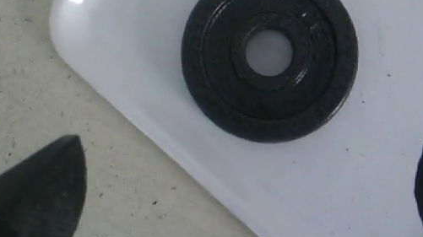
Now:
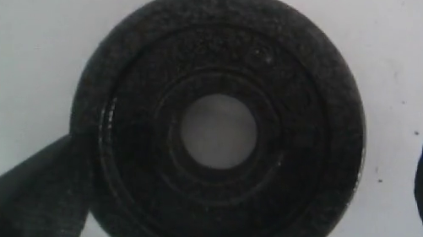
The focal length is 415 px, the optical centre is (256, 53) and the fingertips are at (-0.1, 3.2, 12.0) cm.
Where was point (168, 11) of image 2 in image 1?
out of view
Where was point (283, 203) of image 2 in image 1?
[303, 95]
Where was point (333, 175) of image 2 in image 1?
[336, 80]
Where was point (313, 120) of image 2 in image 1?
[328, 49]
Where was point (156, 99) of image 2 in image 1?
[236, 25]
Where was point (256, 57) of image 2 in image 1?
[299, 9]
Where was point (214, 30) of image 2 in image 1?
out of view
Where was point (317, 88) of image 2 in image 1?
[333, 30]
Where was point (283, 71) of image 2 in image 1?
[314, 19]
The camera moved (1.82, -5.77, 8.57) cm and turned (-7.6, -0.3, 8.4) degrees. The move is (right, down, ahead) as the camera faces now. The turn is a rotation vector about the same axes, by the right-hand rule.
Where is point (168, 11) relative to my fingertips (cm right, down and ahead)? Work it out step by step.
Match in image 1: out of view, so can't triangulate
Depth ≈ 13.0 cm
Right of the camera = (x − centre x) × depth ÷ focal length = (168 − 256) × 13.0 ÷ 415 = -2.8 cm
Down from the camera = (y − centre y) × depth ÷ focal length = (11 − 53) × 13.0 ÷ 415 = -1.3 cm
From the fingertips = (right, down, depth) − fingertips = (-2.8, -1.3, 13.0) − (-0.1, 3.2, 12.0) = (-2.7, -4.5, 1.0) cm
Would the fingertips close on that exact spot? no
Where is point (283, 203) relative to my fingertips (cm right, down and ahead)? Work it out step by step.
Match in image 1: (303, 95)
Lens distortion: small
With the camera's turn undone = (303, 95) rotated by (7.6, 0.3, -8.4) degrees = (307, 33)
Shift in y = 33 − 203 = -170 px
Pixels from centre = 33 − 53 = -20 px
Depth = (focal length × move down − pixels from centre × move ahead) ÷ shift = (415 × (-5.77) − (-20) × 8.57) ÷ (-170) = (-2394.55 − (-171.4)) ÷ (-170) = -2223.15 ÷ (-170) = 13.1 cm
Right of the camera = (x − centre x) × depth ÷ focal length = (283 − 256) × 13.1 ÷ 415 = 0.9 cm
Down from the camera = (y − centre y) × depth ÷ focal length = (203 − 53) × 13.1 ÷ 415 = 4.7 cm
From the fingertips = (right, down, depth) − fingertips = (0.9, 4.7, 13.1) − (-0.1, 3.2, 12.0) = (1.0, 1.5, 1.1) cm
Would the fingertips close on that exact spot? maybe
